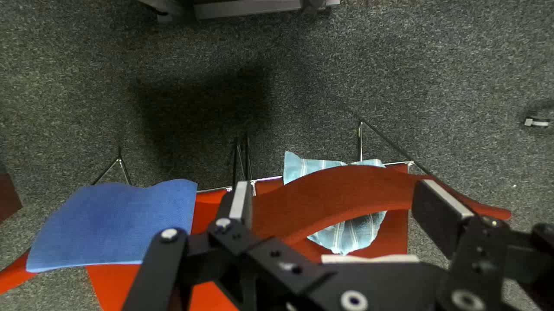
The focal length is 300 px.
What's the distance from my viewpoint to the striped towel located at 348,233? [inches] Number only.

30

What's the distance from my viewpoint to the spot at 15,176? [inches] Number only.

46

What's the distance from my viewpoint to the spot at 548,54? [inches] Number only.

47

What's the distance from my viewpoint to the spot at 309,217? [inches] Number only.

20

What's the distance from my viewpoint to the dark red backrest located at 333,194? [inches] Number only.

22

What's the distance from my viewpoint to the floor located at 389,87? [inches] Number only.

46

